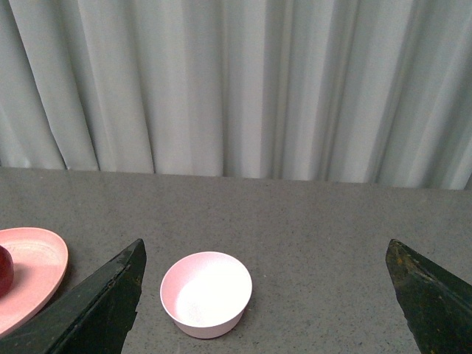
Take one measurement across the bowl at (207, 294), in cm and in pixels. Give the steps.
Actual span: about 11.7 cm
Opposite edges: (177, 262), (237, 322)
Apparent span = sqrt((237 - 177)^2 + (322 - 262)^2) = 85 px
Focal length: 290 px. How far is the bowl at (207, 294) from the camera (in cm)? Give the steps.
Distance from the camera = focal length * actual span / apparent span = 290 * 11.7 / 85 = 39.9 cm
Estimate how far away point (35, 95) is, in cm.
65.3
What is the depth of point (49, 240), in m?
0.505
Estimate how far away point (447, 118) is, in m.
0.643
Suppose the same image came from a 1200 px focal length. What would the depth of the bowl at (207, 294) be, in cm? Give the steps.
Distance from the camera = focal length * actual span / apparent span = 1200 * 11.7 / 85 = 165.2 cm
